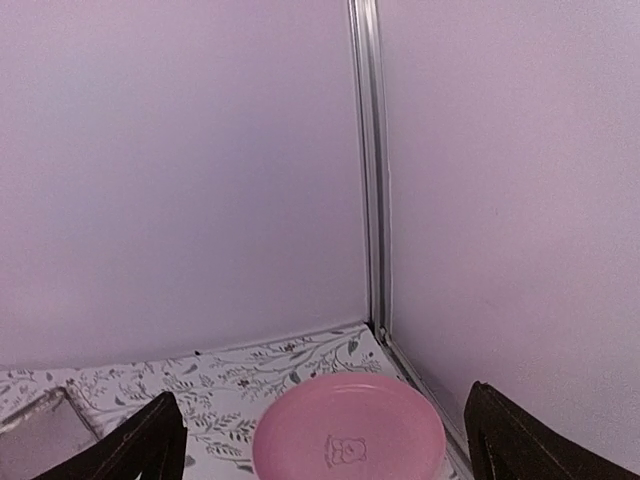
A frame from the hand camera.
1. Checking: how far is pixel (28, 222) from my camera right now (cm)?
roughly 37.1 centimeters
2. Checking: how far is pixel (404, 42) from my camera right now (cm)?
roughly 33.5 centimeters
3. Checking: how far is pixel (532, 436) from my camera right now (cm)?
roughly 6.0 centimeters
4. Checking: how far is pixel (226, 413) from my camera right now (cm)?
roughly 37.5 centimeters
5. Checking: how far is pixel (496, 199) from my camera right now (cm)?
roughly 25.6 centimeters
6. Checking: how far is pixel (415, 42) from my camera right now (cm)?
roughly 31.5 centimeters
